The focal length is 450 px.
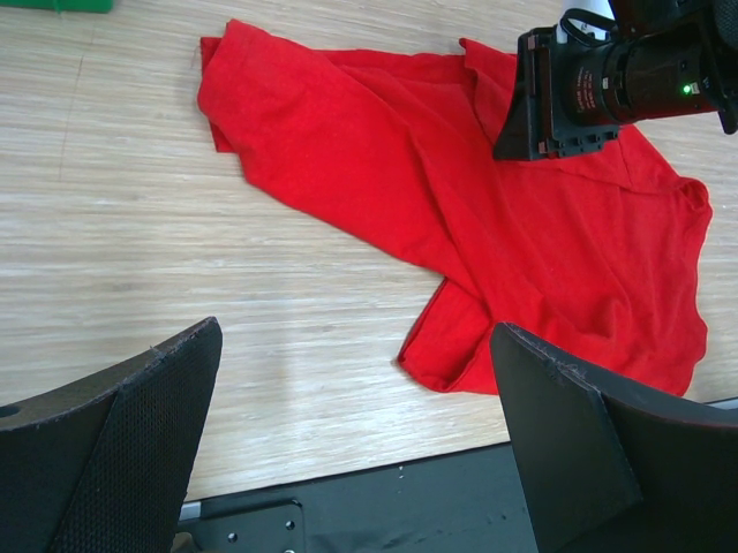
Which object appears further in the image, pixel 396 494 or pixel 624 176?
pixel 624 176

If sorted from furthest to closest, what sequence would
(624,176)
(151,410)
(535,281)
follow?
(624,176) → (535,281) → (151,410)

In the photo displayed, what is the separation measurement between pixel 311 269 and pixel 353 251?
1.58 inches

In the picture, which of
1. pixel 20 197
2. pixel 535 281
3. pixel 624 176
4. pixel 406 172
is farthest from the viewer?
pixel 624 176

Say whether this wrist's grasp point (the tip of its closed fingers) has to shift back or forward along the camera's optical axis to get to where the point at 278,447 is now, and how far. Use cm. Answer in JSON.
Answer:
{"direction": "forward", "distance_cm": 19.0}

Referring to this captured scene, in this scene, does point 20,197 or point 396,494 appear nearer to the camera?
point 20,197

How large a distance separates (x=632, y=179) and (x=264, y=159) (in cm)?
42.8

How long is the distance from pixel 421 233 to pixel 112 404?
1.142 ft

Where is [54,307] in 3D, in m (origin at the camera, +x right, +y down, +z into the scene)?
(-0.215, 0.019, 0.305)

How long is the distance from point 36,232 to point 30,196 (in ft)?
0.09

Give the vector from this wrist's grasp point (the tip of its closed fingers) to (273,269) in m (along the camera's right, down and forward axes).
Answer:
(-0.074, -0.026, 0.214)

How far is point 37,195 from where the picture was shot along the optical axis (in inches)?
12.38

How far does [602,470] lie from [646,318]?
0.48 meters

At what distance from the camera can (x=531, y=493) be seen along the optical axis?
0.12m

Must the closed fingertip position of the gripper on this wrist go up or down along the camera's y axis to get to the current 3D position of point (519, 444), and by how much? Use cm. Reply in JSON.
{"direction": "down", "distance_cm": 2.8}

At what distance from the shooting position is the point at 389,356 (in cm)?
38.3

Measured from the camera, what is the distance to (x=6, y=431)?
0.06 m

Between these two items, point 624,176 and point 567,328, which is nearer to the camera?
point 567,328

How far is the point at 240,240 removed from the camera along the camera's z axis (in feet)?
1.18

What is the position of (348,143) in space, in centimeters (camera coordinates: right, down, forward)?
(-1.9, -12.1, 40.3)

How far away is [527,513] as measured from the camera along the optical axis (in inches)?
15.56

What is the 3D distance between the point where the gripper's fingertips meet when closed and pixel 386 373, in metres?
0.24

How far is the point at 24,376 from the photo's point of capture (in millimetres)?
292

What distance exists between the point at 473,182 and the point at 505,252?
0.250 ft

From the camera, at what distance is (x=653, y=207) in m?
0.54

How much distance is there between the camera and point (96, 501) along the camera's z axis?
79 mm

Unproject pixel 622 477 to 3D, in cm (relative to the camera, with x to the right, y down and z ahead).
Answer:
(4.4, 3.5, 7.8)
